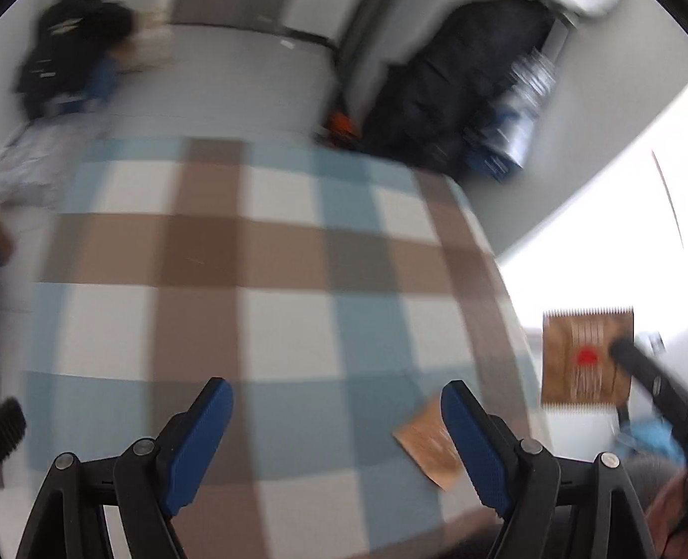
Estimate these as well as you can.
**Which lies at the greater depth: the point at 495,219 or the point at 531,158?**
the point at 495,219

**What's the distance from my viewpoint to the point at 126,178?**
205 millimetres

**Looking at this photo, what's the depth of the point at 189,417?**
78 millimetres

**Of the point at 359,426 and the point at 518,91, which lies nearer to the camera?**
the point at 359,426

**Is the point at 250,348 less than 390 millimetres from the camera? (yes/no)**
yes

